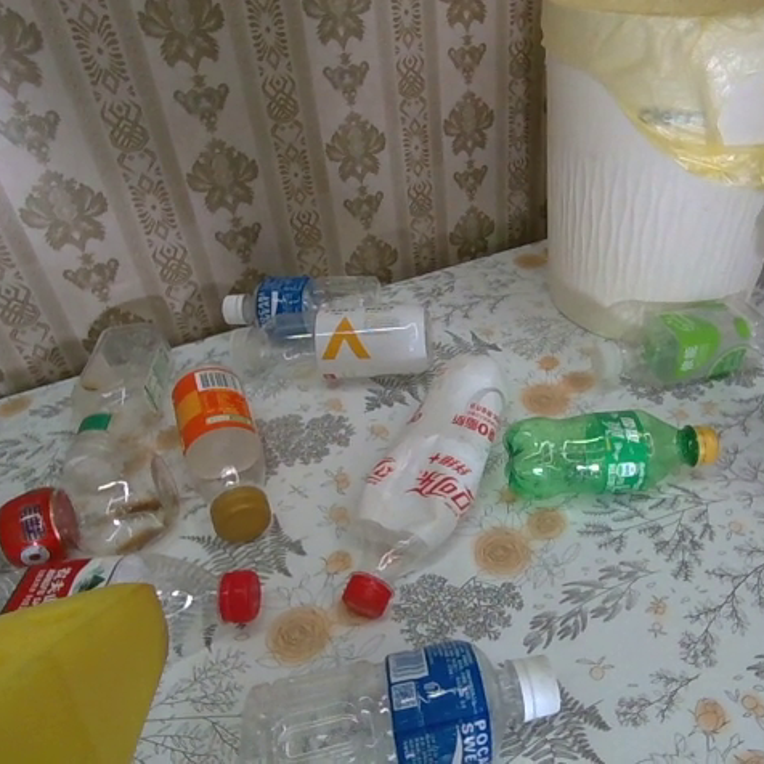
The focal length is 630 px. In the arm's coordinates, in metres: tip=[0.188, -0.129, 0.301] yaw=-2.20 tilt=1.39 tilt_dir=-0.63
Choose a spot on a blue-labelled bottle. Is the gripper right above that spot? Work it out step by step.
Blue-labelled bottle: pixel (426, 700)
Spot straight below the gripper: below the image
Gap right in the image ~ -0.028 m
Gap up in the image ~ 0.096 m
Image right, in the arm's axes = (cos(yaw), sin(yaw)) = (cos(-2.20), sin(-2.20)) = (-0.589, -0.808)
Image up, in the arm's axes = (-sin(yaw), cos(yaw)) = (0.808, -0.589)
Move = gap right * image right + gap up * image up = -0.028 * (-0.589, -0.808) + 0.096 * (0.808, -0.589) = (0.094, -0.034) m
Goal = tip + move = (0.188, -0.129) + (0.094, -0.034) = (0.282, -0.163) m
Length of the move = sqrt(0.094**2 + (-0.034)**2) = 0.100 m
Lined up (within 0.02 m)? 0.100 >= 0.02, so no
